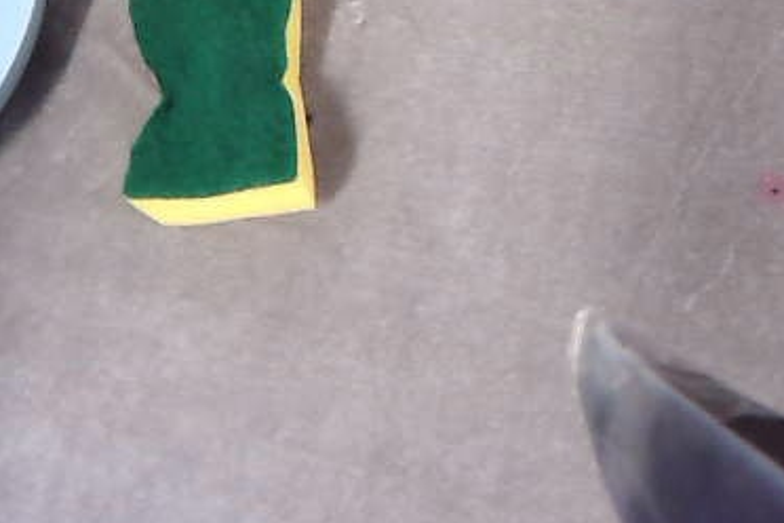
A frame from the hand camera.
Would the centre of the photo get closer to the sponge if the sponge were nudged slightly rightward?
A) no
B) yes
B) yes

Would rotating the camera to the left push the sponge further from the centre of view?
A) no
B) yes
A) no

